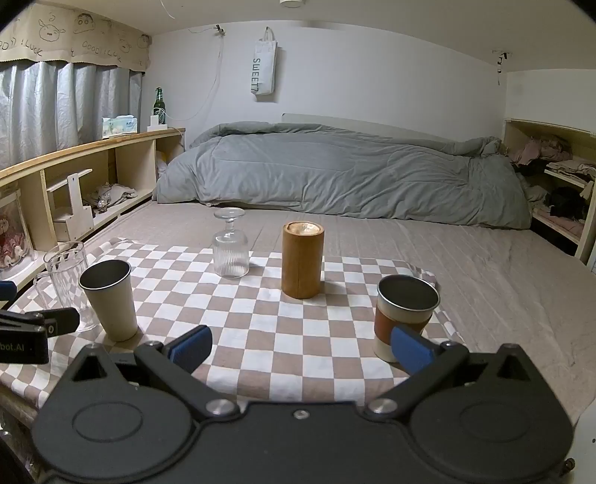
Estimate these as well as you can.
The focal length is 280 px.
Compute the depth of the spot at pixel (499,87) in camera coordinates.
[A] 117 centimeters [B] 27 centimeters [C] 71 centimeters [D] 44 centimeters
A
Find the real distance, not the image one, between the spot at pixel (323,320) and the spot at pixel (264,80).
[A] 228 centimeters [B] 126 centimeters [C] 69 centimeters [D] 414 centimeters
B
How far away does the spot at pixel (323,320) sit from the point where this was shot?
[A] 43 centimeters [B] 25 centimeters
A
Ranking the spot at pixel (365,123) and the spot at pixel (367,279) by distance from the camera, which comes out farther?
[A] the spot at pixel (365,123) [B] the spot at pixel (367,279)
A
